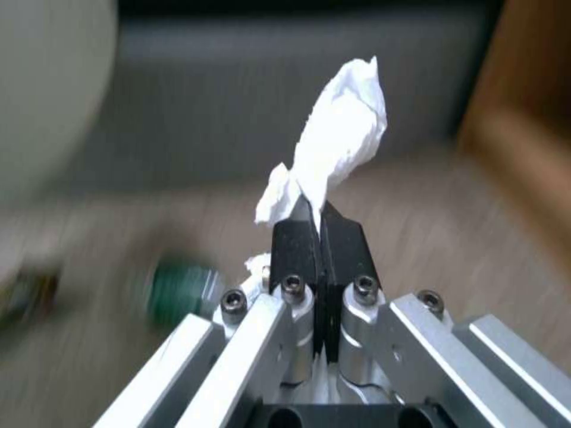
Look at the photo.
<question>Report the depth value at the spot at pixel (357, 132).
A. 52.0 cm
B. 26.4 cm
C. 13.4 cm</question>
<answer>C</answer>
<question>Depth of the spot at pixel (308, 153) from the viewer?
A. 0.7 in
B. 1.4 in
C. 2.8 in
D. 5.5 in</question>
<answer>D</answer>
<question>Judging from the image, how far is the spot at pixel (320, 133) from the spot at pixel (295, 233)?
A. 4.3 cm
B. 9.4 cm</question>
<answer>A</answer>
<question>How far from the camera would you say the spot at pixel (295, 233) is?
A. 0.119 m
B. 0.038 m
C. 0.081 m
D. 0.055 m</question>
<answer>A</answer>
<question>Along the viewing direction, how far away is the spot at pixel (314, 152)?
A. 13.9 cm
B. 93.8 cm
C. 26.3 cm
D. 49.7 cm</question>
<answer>A</answer>
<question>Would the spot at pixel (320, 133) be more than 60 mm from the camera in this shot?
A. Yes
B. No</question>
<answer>A</answer>
